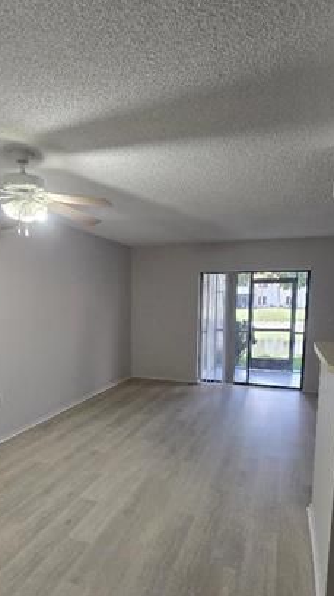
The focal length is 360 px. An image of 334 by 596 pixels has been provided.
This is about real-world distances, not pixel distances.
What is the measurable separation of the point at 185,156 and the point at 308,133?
751 millimetres

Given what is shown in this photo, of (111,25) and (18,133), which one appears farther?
(18,133)

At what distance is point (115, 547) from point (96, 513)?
365 mm

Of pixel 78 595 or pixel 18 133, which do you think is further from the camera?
pixel 18 133

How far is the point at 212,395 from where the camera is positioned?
5321 millimetres

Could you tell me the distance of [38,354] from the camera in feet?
13.3

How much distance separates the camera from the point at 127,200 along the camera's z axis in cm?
358

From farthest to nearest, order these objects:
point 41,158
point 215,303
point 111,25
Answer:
point 215,303 → point 41,158 → point 111,25

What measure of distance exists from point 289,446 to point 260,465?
58 centimetres

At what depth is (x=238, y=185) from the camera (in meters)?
3.17

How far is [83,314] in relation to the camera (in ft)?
16.3

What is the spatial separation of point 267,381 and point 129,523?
177 inches

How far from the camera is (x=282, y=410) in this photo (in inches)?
183

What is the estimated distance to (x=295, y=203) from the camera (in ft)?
12.1

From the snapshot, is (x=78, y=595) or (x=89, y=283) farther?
(x=89, y=283)

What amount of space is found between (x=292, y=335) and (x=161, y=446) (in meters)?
3.59

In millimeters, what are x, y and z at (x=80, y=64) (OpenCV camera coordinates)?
(-352, -923, 1602)

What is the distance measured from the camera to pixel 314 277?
561 cm

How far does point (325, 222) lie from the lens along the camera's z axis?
4.55 metres

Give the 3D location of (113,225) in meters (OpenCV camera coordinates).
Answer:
(-0.68, -0.87, 4.66)

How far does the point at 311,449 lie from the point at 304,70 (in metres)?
3.07

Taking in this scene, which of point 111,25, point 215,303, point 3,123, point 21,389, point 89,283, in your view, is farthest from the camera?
point 215,303

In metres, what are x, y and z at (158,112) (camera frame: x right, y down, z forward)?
(-0.05, -0.92, 1.99)
